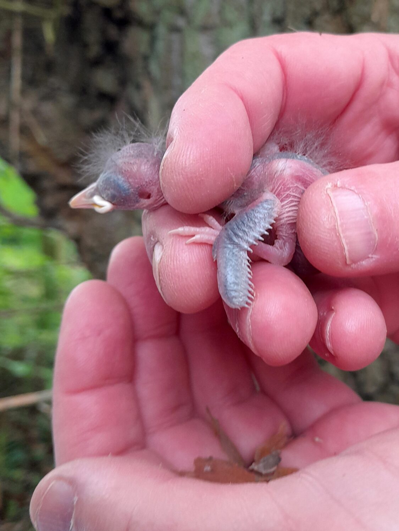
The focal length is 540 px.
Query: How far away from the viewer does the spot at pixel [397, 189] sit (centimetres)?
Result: ~9.4 centimetres.
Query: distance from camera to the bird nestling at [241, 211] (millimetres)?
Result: ~111 millimetres.
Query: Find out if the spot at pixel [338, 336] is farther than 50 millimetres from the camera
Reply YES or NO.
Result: YES.
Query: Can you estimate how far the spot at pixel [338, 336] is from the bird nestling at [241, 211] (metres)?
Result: ~0.032 metres.
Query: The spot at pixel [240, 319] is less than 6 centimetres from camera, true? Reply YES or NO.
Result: NO.
